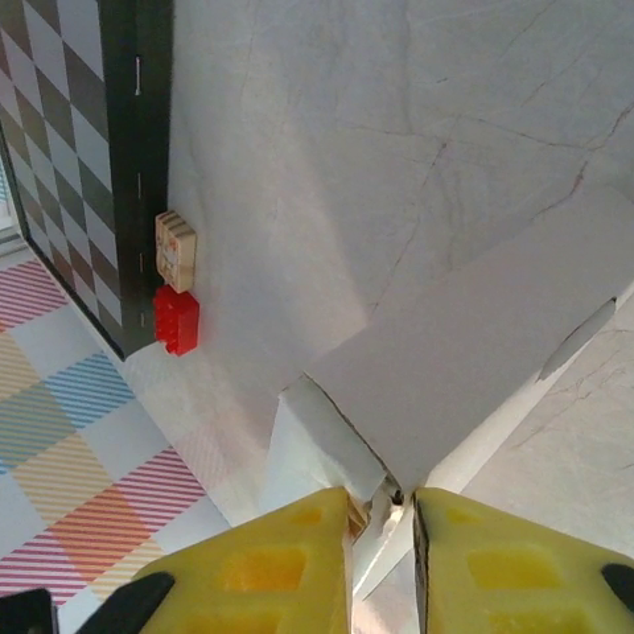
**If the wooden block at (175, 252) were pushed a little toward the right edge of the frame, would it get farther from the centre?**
No.

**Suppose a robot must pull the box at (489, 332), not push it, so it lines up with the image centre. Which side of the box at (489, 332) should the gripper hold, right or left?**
Left.

